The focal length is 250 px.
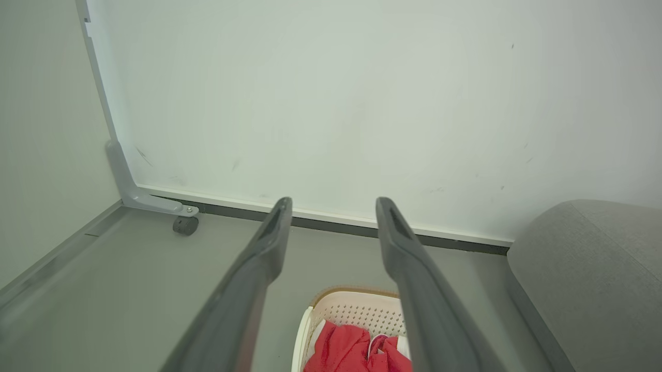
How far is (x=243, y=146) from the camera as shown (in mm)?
674

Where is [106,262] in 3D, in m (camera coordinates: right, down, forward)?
(-0.551, 0.160, 0.591)

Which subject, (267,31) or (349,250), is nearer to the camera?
(267,31)

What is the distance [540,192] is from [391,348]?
62.0 centimetres

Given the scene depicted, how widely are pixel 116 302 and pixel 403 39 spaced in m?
0.84

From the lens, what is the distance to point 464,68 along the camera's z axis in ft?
1.81

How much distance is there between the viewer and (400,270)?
3.64 inches

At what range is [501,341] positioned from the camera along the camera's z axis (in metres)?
0.58

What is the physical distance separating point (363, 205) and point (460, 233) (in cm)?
32.1

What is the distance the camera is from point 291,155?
0.68 meters

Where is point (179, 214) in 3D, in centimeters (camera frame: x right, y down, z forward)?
(-42.4, 4.8, 69.2)

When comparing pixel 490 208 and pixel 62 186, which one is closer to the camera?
pixel 62 186

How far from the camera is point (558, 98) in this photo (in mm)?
571

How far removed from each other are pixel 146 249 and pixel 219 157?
0.31 metres

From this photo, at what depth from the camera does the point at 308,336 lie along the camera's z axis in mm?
424

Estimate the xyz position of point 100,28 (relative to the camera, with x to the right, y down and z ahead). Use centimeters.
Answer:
(-51.5, -37.7, 52.3)

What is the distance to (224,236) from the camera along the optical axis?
72.0 centimetres

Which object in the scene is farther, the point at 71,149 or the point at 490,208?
the point at 490,208

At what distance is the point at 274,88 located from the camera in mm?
594

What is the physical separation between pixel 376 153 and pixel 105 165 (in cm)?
69.5

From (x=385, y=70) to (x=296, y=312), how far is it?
1.915 ft
